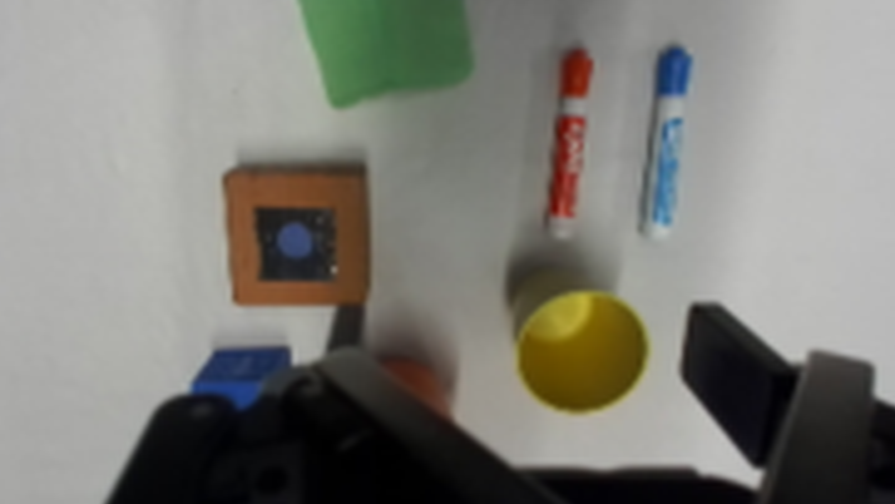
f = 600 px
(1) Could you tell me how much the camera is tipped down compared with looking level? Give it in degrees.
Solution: 75
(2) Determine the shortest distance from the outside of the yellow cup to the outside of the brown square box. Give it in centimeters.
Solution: 9.4
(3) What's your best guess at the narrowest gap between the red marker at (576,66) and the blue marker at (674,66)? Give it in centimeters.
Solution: 4.6
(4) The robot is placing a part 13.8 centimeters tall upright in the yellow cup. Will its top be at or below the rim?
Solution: No.
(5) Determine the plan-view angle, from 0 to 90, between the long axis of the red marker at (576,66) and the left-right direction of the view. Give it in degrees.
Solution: 87
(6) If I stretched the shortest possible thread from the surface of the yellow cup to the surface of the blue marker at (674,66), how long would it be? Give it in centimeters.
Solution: 4.8
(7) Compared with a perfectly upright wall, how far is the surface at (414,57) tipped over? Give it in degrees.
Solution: 69
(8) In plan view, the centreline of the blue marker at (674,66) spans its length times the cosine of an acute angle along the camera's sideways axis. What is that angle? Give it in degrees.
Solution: 89
